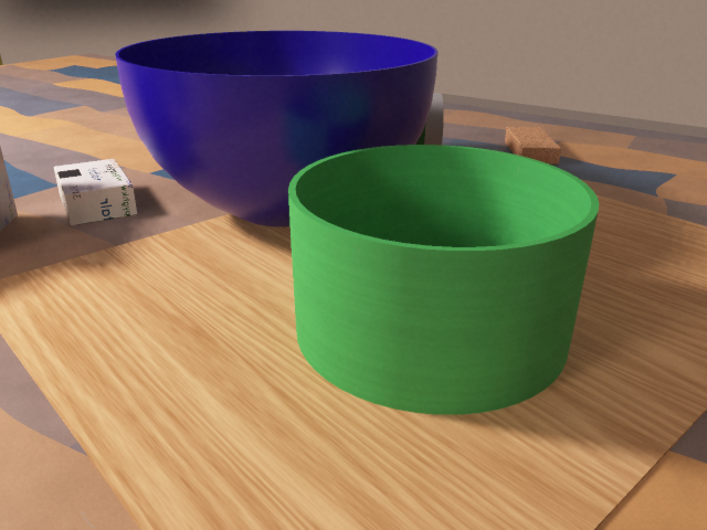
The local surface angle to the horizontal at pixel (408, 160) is 90 degrees.
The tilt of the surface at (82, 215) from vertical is 0 degrees.
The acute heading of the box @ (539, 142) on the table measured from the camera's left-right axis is 89 degrees.
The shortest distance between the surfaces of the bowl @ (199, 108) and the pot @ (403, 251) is 0.016 metres.
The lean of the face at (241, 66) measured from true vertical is 5 degrees.
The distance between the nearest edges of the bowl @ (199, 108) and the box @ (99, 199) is 0.029 metres.
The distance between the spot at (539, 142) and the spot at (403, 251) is 0.376 metres.
